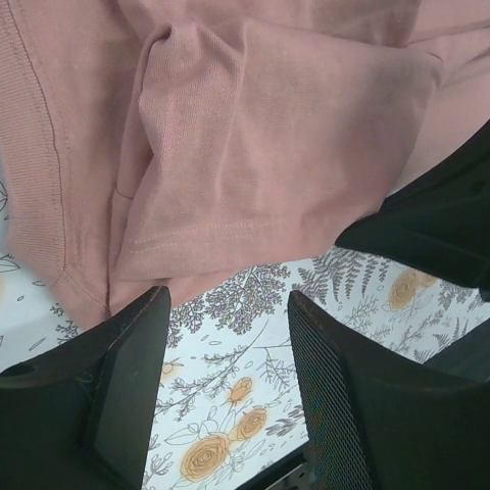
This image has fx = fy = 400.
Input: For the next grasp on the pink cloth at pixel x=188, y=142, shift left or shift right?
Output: left
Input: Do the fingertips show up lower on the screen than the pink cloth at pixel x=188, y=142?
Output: yes
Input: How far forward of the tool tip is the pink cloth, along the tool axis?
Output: 4.1 cm
